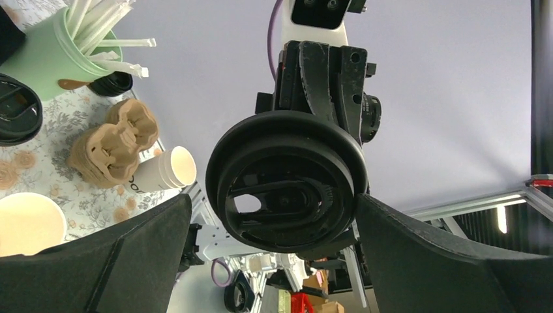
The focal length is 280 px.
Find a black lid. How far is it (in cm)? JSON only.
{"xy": [19, 101], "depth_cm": 35.0}
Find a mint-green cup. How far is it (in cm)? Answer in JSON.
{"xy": [49, 63], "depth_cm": 42.7}
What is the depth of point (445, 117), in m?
0.74
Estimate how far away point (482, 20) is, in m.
0.64
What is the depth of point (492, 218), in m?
2.43
